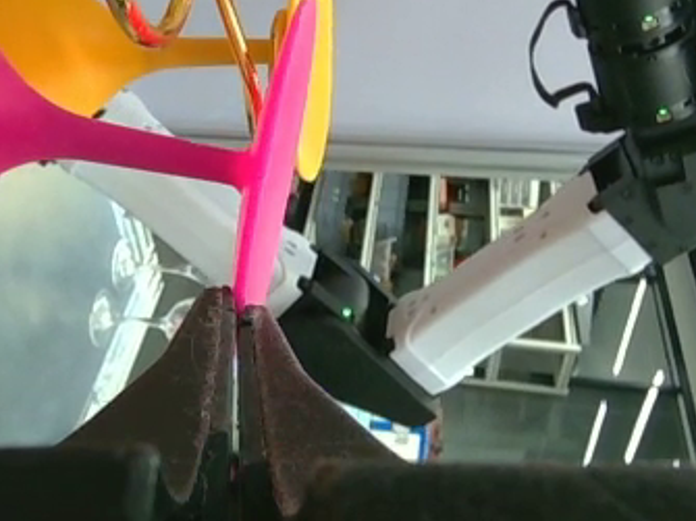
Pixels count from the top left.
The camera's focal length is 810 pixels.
What's the camera's distance to the spot at pixel (645,177) in metres?
About 0.502 metres.
How much distance separates the camera from the spot at pixel (674,316) in metres?
About 4.488 metres.
What's the camera depth reading for the spot at pixel (73,370) in metres?
About 0.903 metres.
For the log: distance between the spot at pixel (439,71) and the spot at pixel (572,322) in metres?
About 3.861 metres.
